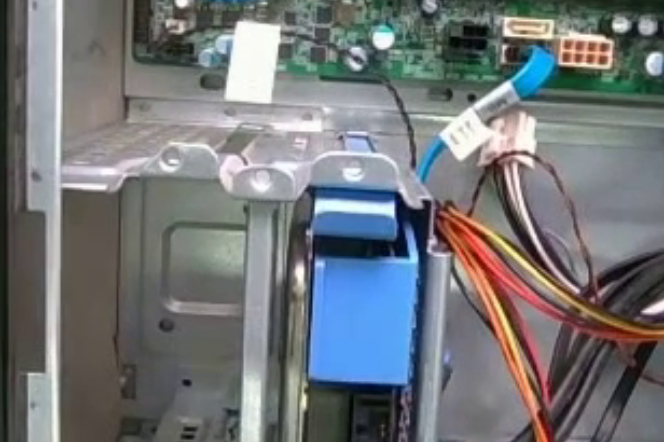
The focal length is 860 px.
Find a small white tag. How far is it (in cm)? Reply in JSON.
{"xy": [251, 78], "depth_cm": 24.2}
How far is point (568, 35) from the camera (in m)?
0.294
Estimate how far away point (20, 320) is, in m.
0.161
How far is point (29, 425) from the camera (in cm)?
16.6
